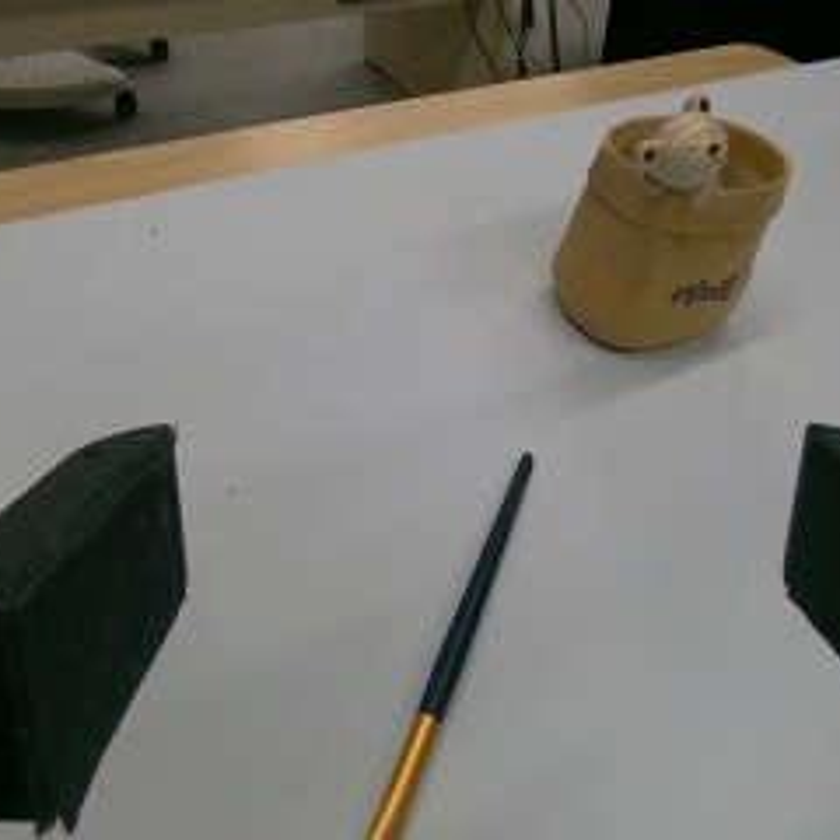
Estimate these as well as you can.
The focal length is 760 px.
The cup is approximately 2.9 in in width.
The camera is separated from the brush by 9.0 in.
